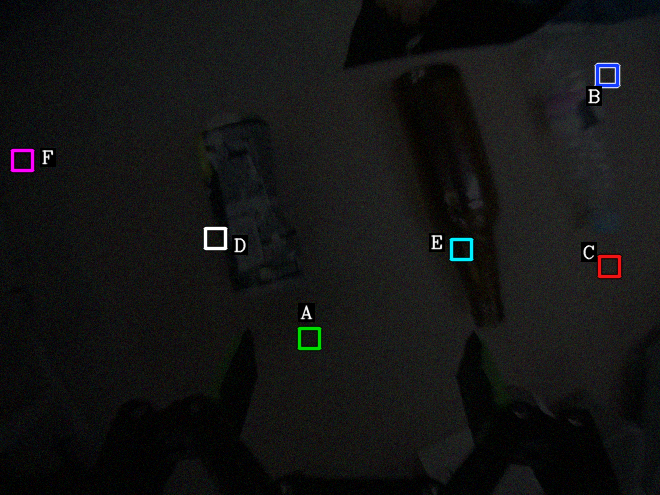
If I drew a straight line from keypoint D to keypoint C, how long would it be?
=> 37.9cm.
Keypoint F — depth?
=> 105.5cm.
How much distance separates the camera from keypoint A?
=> 29.1cm.
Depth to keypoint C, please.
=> 31.1cm.
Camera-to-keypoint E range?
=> 25.6cm.
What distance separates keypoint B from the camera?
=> 28.9cm.
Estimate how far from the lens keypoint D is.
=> 27.7cm.
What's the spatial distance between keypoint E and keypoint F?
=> 155.2cm.
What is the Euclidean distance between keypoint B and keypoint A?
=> 40.6cm.
